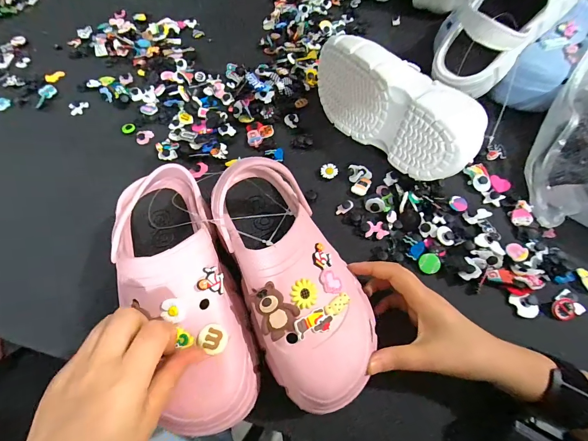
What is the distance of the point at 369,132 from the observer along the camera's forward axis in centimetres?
41.5

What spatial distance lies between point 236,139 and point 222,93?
10.2cm

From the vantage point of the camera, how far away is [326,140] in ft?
1.478

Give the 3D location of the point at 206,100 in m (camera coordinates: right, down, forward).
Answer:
(-0.146, -0.200, 0.497)

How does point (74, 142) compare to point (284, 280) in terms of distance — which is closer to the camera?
point (284, 280)

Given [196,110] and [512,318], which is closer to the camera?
[512,318]

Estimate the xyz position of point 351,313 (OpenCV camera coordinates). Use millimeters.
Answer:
(50, 81, 257)

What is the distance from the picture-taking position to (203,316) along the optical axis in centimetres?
24.8

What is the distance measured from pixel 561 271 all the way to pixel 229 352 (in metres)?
0.371

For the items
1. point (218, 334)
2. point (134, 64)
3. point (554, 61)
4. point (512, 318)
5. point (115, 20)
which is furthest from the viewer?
point (115, 20)

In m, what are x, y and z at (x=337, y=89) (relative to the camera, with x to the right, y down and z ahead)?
(0.063, -0.189, 0.426)

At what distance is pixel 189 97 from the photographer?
0.490 meters

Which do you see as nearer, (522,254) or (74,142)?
(522,254)

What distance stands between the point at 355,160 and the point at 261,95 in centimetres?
19.4

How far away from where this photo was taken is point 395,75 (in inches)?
14.34

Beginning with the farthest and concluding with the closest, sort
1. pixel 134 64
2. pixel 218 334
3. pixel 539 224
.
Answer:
1. pixel 134 64
2. pixel 539 224
3. pixel 218 334

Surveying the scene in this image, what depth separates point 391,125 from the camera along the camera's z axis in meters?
0.384

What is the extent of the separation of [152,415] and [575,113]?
564mm

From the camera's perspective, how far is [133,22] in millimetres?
609

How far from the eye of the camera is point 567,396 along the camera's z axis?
9.31 inches

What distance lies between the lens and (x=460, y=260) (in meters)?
0.347

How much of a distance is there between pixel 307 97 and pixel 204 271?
0.363 meters
